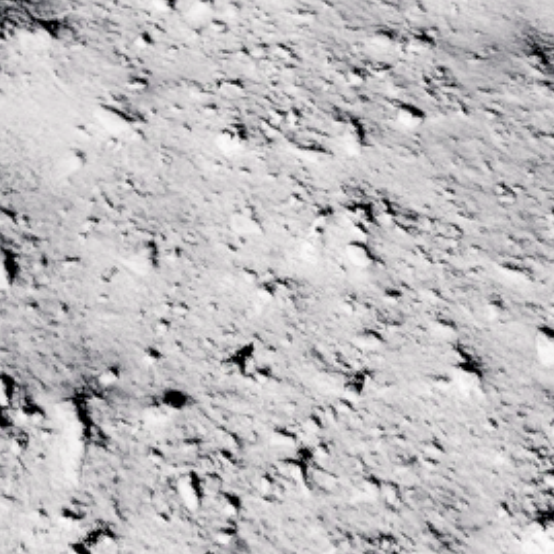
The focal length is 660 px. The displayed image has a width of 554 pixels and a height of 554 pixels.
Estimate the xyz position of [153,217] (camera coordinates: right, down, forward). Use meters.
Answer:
(-0.35, -0.18, 1.82)

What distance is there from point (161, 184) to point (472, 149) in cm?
92

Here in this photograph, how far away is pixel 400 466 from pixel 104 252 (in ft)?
2.97

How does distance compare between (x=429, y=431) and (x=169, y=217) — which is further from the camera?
(x=169, y=217)

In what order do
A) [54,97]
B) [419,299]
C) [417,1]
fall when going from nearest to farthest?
[419,299]
[54,97]
[417,1]

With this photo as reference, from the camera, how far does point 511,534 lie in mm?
1573

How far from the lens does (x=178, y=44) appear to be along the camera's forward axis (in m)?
2.10

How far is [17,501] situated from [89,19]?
1.53 metres

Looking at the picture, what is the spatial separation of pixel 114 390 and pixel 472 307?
92 centimetres

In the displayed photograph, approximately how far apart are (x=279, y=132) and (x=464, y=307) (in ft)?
2.36

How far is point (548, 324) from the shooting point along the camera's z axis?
1.77 m

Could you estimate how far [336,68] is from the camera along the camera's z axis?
2.09 metres

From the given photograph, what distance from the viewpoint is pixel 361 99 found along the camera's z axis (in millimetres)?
2038

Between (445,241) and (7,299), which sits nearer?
(7,299)

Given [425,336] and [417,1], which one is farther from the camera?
[417,1]

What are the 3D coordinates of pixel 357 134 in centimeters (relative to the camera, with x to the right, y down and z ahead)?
(24, -44, 198)

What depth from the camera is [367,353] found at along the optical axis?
170 cm

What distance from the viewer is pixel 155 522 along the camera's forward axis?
1.52 meters

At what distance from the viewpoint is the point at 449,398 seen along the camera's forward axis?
168 centimetres

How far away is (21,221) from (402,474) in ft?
3.86

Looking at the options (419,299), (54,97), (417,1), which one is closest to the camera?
(419,299)

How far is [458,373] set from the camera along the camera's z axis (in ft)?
5.58

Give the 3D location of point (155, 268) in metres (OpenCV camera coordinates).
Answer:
(-0.33, -0.03, 1.76)
